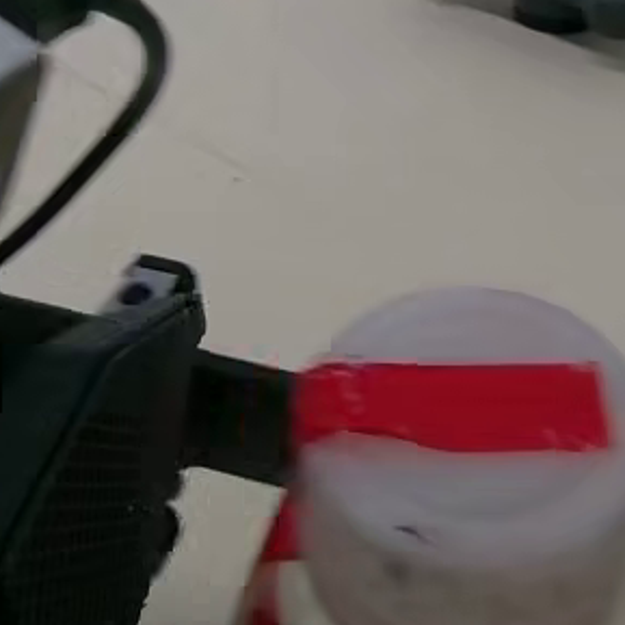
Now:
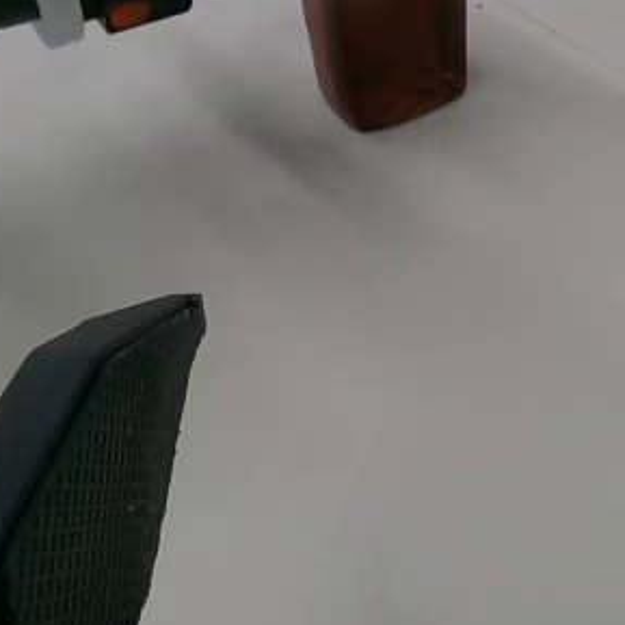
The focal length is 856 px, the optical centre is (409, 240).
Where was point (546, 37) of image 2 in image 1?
[278, 198]
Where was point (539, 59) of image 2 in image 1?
[274, 217]
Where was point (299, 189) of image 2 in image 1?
hidden
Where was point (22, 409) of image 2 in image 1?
on the gripper
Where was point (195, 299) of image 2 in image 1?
on the gripper
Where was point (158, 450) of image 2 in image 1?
on the gripper
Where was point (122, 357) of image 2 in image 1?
on the gripper
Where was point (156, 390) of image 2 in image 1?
on the gripper
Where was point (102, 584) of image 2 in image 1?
on the gripper
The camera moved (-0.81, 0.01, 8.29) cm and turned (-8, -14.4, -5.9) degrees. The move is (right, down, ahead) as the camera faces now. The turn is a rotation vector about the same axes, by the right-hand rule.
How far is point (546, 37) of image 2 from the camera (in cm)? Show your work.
In image 1: (278, 198)
Lens distortion: small
Corrected for the turn = (278, 198) rotated by (8, 14.4, 5.9) degrees = (505, 74)
Disparity in x = 505 − 546 = -41 px
Pixels from centre = 505 − 409 = 96 px
Depth = (focal length × move right − pixels from centre × move ahead) ÷ disparity = (856 × (-0.81) − 96 × 8.29) ÷ (-41) = (-693.36 − 795.84) ÷ (-41) = -1489.2 ÷ (-41) = 36.3 cm
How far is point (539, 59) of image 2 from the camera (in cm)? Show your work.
In image 1: (274, 217)
Lens distortion: small
Corrected for the turn = (274, 217) rotated by (8, 14.4, 5.9) degrees = (499, 94)
Disparity in x = 499 − 539 = -40 px
Pixels from centre = 499 − 409 = 90 px
Depth = (focal length × move right − pixels from centre × move ahead) ÷ disparity = (856 × (-0.81) − 90 × 8.29) ÷ (-40) = (-693.36 − 746.1) ÷ (-40) = -1439.46 ÷ (-40) = 36.0 cm
